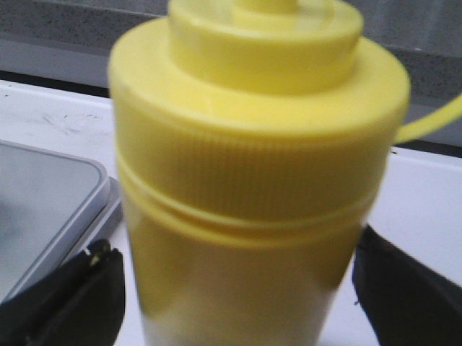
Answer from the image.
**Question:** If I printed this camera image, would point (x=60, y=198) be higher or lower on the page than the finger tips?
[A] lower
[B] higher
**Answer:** B

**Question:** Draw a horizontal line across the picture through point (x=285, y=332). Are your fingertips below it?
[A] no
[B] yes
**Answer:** A

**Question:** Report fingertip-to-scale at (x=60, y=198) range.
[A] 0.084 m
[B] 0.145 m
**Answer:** B

